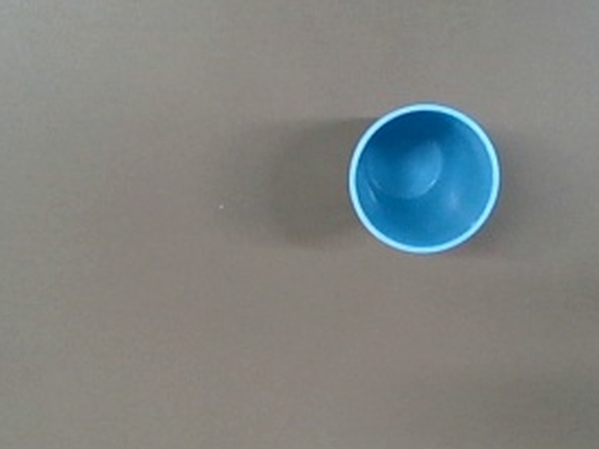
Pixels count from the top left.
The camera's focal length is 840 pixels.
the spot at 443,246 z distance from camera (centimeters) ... 44.8
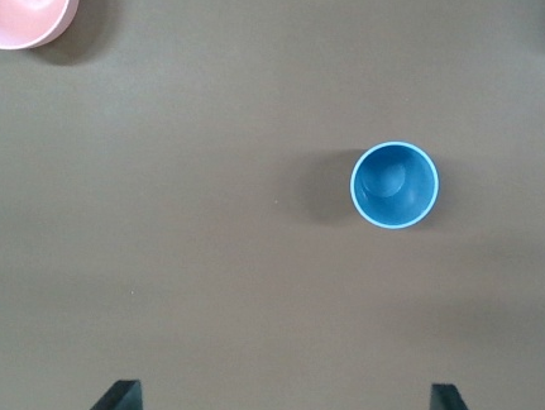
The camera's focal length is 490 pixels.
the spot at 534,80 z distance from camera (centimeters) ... 49.9
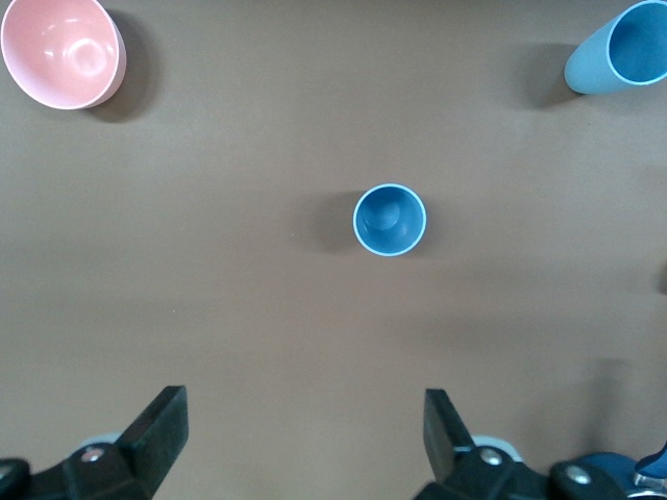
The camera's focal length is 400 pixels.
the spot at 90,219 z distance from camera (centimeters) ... 55.1
